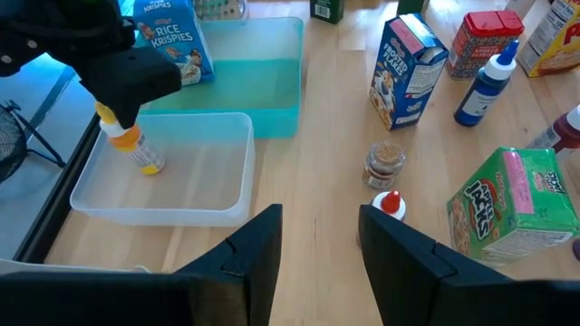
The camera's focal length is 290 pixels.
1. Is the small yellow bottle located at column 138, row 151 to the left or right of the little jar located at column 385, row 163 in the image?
left
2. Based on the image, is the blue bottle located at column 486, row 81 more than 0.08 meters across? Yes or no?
no
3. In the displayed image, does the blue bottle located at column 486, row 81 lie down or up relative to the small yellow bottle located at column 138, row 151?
up
